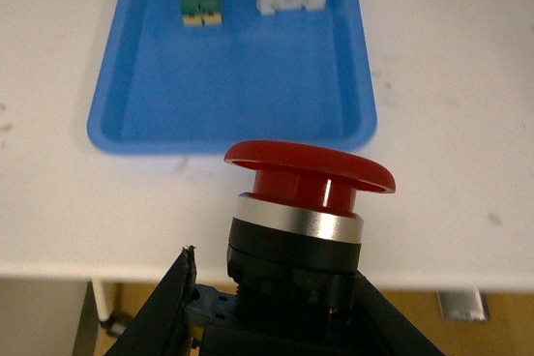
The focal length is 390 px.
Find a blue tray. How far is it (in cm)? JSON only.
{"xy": [234, 113], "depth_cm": 39.0}
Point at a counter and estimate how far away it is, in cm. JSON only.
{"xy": [12, 176], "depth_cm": 38.6}
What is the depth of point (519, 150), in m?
0.347
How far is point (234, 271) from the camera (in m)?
0.083
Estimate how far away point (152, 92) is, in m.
0.414
